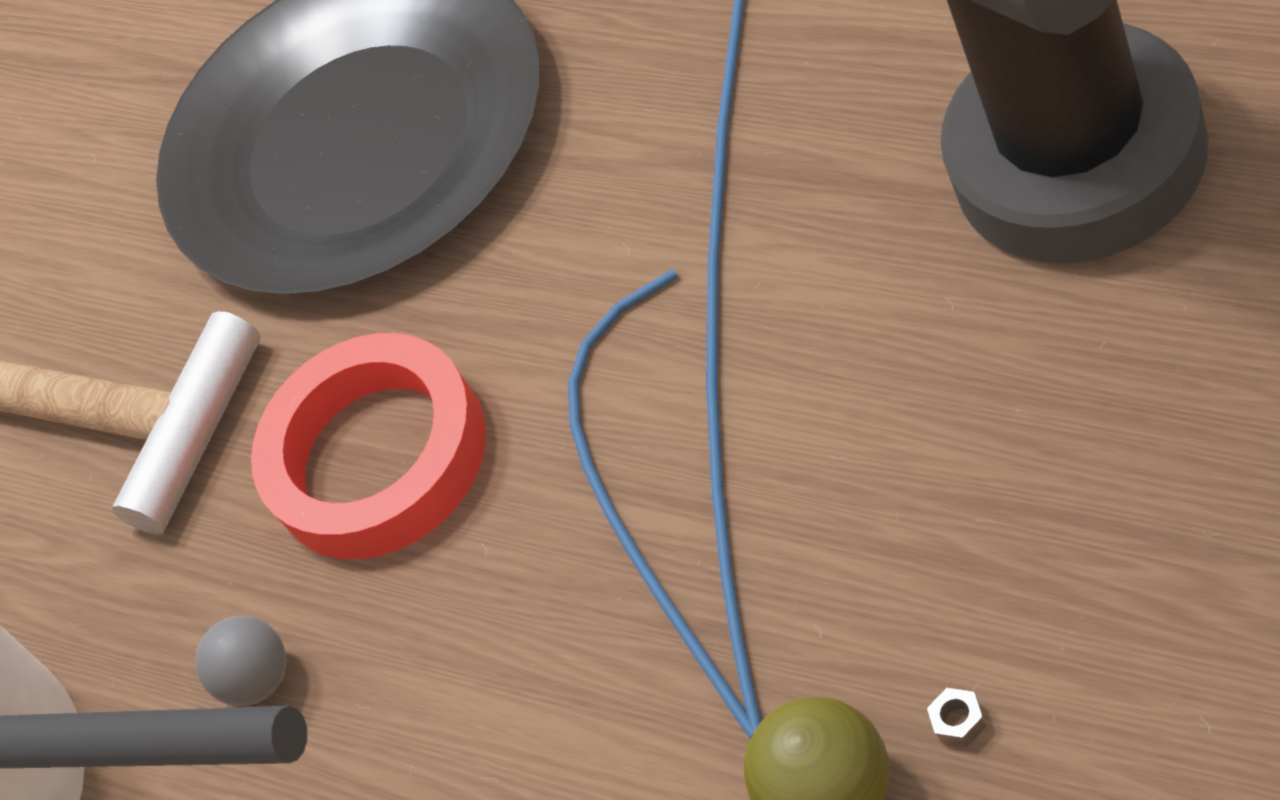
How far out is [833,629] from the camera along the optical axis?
102.2 cm

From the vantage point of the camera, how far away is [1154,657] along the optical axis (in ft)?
3.177

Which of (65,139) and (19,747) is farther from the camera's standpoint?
(65,139)

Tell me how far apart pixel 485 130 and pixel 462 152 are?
0.053 ft

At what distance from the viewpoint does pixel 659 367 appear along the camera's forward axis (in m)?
1.124

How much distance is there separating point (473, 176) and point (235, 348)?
0.143m

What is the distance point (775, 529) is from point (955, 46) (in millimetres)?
266

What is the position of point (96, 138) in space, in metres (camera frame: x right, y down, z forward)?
(-0.294, -0.142, 1.331)

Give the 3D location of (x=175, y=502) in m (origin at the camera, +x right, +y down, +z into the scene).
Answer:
(-0.220, 0.049, 1.163)

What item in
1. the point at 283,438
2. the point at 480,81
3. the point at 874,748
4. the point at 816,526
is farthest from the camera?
the point at 480,81

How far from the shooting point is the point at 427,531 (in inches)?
43.92

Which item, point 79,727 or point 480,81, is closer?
point 79,727

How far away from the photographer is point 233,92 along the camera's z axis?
129.6 centimetres

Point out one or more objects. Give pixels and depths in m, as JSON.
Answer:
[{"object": "plate", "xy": [343, 136], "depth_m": 1.264}]

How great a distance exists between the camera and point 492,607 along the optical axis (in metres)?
1.084

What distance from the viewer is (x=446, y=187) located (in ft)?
3.985

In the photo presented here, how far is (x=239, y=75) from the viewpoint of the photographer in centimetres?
130.0

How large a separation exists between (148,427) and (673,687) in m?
0.309
